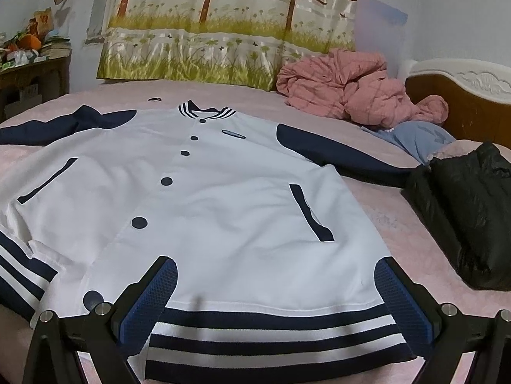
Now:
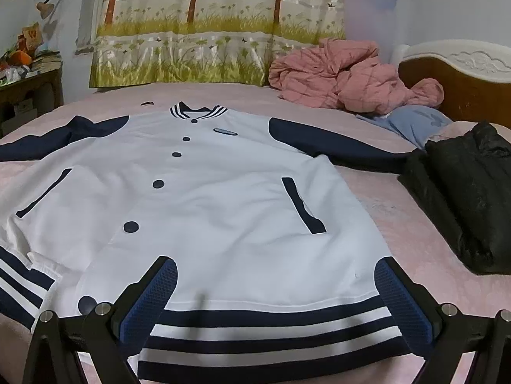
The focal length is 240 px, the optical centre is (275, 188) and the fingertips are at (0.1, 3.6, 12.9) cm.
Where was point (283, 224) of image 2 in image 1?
[289, 230]
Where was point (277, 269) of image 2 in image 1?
[283, 274]
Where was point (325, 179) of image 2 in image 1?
[332, 188]
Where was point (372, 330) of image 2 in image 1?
[376, 337]
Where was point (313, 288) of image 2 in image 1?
[319, 293]
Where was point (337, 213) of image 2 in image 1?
[343, 222]
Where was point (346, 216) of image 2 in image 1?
[352, 225]
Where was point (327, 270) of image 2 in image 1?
[334, 277]
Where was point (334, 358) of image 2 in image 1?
[338, 362]
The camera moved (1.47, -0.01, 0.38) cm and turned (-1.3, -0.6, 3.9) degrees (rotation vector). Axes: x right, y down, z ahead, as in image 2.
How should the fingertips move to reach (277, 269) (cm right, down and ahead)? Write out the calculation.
Match in image 1: (283, 274)
Lens distortion: too large to triangulate
Depth ≈ 22.3 cm
Right of the camera ≈ 0.1 cm
Down from the camera ≈ 7.9 cm
Offset = (right, down, depth) - fingertips = (0.1, 7.9, 22.3) - (0.1, 3.6, 12.9) = (0.0, 4.3, 9.4) cm
Is that point where the fingertips would close? no
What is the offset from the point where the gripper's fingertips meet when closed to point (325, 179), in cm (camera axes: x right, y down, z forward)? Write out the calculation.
Match in image 1: (332, 188)
Lens distortion: small
Corrected for the turn = (332, 188) rotated by (1.3, 0.6, -3.9) degrees = (334, 179)
Parallax in x = 334 - 325 = 9 px, too small to triangulate
Depth ≈ 37.9 cm
Right of the camera = (x - centre x) * depth / focal length = (325 - 275) * 37.9 / 240 = 7.9 cm
Down from the camera = (y - centre y) * depth / focal length = (179 - 188) * 37.9 / 240 = -1.4 cm
Offset = (right, down, depth) - fingertips = (7.9, -1.4, 37.9) - (0.1, 3.6, 12.9) = (7.8, -5.0, 25.0) cm
Is that point where the fingertips would close? no
